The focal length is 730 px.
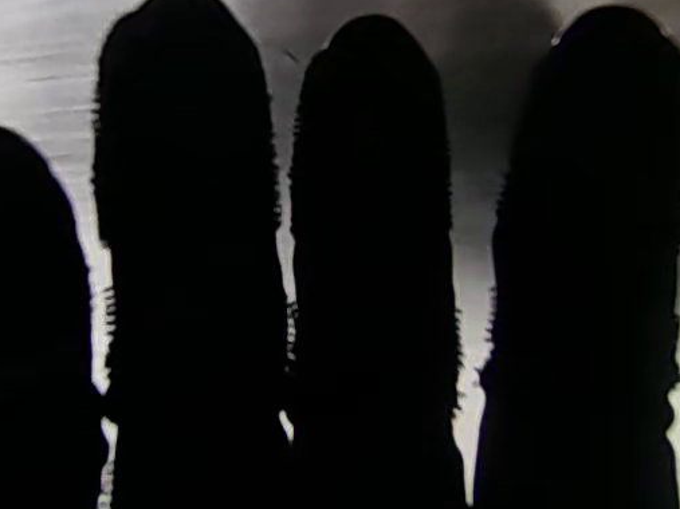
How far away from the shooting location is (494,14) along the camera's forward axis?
94mm

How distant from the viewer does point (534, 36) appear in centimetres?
9.6

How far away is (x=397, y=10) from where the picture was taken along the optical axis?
0.094 m

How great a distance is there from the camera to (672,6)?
0.300 ft

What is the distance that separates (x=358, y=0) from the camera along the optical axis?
9.4 cm

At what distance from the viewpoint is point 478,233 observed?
0.126 m
